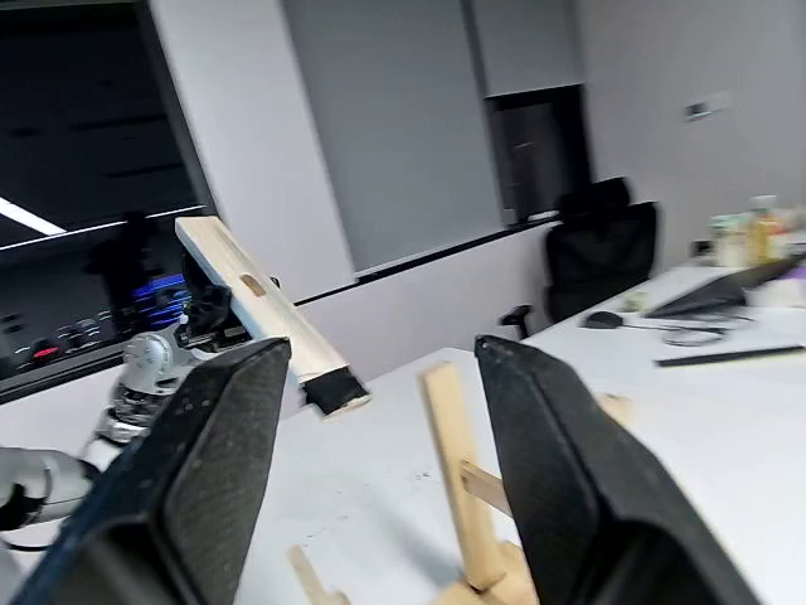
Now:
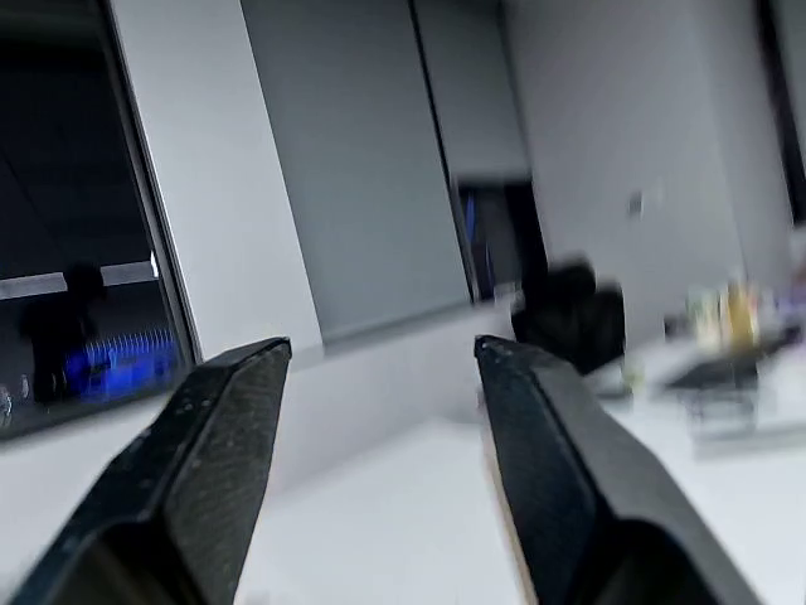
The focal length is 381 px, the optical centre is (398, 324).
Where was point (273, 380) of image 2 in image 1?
on the gripper
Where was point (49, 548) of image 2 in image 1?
on the gripper
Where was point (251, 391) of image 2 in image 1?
on the gripper
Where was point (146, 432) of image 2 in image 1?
on the gripper
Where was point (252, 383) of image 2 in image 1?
on the gripper
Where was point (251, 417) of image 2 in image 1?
on the gripper
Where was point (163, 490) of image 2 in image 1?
on the gripper
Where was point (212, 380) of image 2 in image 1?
on the gripper
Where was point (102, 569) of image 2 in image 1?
on the gripper
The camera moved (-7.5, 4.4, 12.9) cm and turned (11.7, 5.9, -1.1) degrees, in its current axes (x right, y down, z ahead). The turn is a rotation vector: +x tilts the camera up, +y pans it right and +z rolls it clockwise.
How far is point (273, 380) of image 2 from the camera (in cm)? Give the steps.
In image 1: it moves with the camera, so can't triangulate
Depth by eye ~ 9.0 cm
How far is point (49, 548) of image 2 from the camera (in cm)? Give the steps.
In image 1: it moves with the camera, so can't triangulate
Depth by eye ~ 4.6 cm
